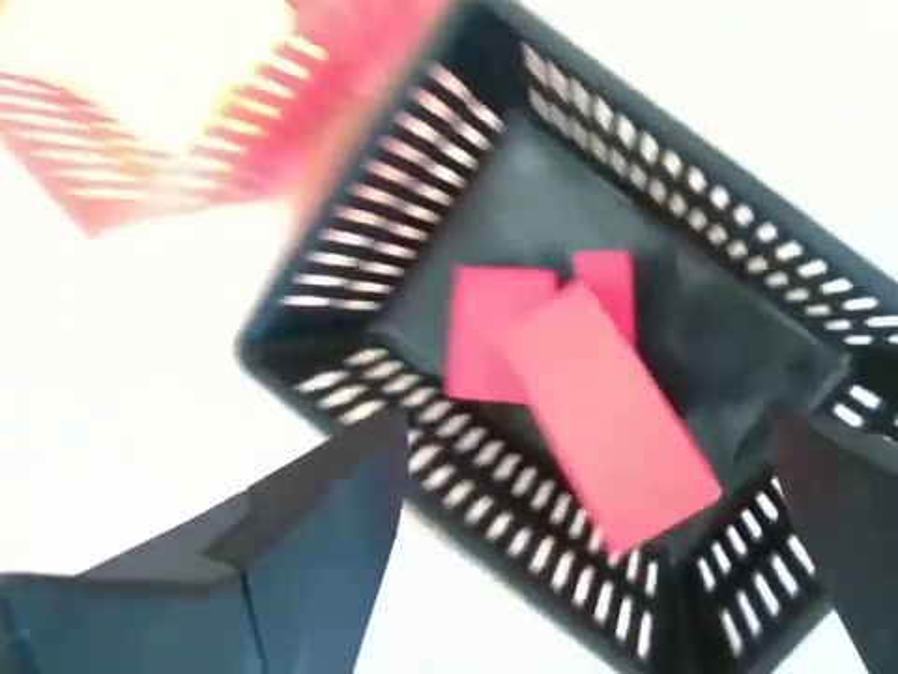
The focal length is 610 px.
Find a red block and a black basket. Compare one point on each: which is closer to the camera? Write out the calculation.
Red block: at (623, 448), depth ≈ 14.5 cm
Black basket: at (521, 160), depth ≈ 18.6 cm
Depths: 14.5 < 18.6
Answer: red block
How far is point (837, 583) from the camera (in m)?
0.09
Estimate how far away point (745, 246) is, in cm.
15.3
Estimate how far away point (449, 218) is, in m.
0.19
